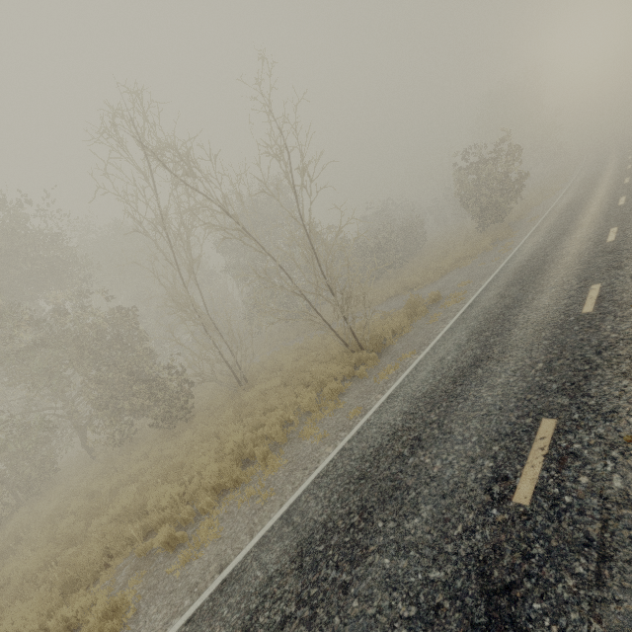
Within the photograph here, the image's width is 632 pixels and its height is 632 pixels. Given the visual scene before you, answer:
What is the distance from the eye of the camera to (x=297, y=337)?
23.6 meters

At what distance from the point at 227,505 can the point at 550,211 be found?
2252 centimetres

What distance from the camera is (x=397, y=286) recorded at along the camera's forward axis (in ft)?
65.9

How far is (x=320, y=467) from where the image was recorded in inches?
249

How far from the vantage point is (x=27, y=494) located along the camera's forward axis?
1483 centimetres

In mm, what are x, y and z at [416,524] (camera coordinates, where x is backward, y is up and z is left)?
(-3986, -2635, -1264)

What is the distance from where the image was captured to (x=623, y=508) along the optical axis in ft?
10.1

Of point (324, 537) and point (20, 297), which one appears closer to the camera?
point (324, 537)

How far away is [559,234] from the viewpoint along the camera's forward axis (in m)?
13.1

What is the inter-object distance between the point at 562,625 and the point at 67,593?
9281mm

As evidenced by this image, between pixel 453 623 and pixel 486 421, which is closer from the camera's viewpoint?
pixel 453 623

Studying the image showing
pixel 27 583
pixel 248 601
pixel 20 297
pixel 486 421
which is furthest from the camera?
pixel 20 297

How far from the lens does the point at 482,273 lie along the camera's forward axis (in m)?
14.4

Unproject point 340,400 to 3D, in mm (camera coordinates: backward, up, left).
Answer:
(-8789, -2348, -673)

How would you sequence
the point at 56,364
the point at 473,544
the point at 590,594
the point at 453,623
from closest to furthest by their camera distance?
the point at 590,594 → the point at 453,623 → the point at 473,544 → the point at 56,364

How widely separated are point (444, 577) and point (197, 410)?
14963 mm

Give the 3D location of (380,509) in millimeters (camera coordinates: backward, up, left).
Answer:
(-4508, -2754, -923)

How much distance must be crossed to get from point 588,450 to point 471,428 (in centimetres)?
153

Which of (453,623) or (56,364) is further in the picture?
(56,364)

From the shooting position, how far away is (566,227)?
44.6 ft

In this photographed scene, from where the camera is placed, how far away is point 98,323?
44.3 feet

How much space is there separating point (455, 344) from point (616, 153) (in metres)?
34.0
